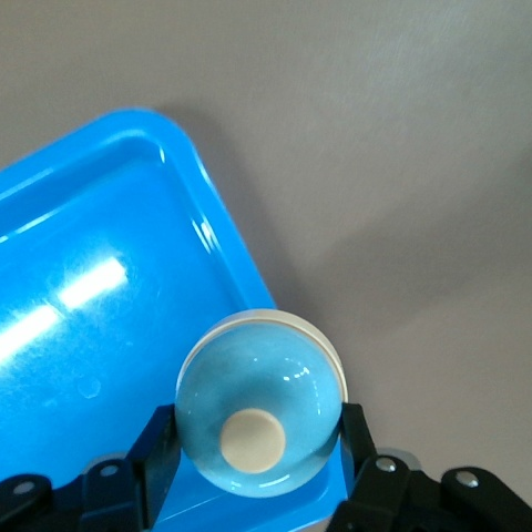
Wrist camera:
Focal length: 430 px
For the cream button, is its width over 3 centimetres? No.
